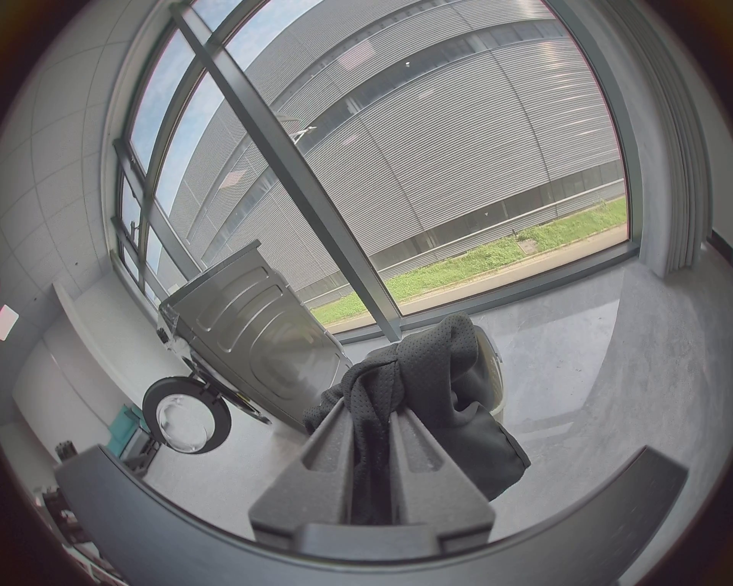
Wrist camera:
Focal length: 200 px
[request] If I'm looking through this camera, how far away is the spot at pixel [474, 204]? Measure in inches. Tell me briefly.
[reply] Measured from the camera, the spot at pixel [474, 204] is 29.0 inches away.
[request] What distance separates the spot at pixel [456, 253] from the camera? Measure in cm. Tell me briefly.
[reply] The depth of the spot at pixel [456, 253] is 89.8 centimetres.
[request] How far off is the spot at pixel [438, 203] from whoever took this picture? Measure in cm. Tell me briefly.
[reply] Along the camera's viewing axis, the spot at pixel [438, 203] is 77.3 centimetres out.
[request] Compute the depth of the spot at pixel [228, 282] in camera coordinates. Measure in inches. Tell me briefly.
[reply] The range from the camera to the spot at pixel [228, 282] is 20.9 inches.
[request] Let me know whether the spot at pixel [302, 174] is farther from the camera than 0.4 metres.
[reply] yes
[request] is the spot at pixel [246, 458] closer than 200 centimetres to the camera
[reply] yes
